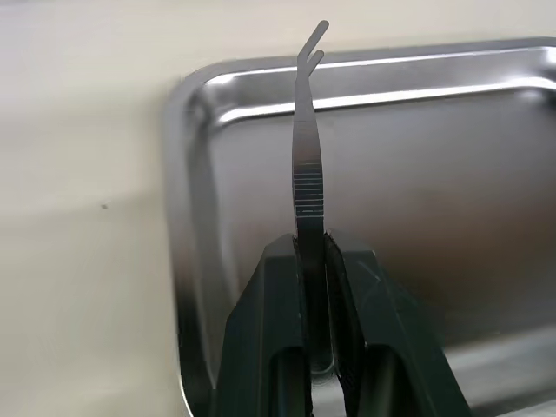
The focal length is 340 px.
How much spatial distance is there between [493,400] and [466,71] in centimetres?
22.8

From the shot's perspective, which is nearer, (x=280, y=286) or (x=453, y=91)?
(x=280, y=286)

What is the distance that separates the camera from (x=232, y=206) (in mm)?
196

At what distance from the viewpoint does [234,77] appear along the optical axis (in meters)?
0.23

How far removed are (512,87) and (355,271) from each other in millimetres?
292

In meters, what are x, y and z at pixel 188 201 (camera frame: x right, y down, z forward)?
(-0.051, -0.004, 0.192)

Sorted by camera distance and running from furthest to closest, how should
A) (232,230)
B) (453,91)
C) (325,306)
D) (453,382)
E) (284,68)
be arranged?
(453,91) → (284,68) → (232,230) → (325,306) → (453,382)

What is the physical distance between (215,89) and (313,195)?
162mm

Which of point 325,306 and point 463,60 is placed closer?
point 325,306

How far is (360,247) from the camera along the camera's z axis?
3.09 inches

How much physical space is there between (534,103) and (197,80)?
0.26 meters

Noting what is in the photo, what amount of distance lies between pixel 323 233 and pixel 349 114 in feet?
0.60

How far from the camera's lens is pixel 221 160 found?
211 millimetres

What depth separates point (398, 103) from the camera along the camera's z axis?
0.26 metres

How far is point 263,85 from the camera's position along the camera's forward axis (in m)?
0.23

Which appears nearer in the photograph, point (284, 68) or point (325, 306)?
point (325, 306)

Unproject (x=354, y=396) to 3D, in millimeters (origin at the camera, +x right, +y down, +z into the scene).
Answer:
(14, 35, 63)

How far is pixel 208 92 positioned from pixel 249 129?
0.04 m

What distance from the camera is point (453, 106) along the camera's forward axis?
0.860ft

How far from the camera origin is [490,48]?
0.855 ft

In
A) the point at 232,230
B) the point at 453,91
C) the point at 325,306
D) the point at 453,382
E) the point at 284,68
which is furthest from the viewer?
the point at 453,91

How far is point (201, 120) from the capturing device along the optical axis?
8.45 inches

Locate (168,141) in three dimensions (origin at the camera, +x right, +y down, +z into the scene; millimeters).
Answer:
(-70, -43, 218)
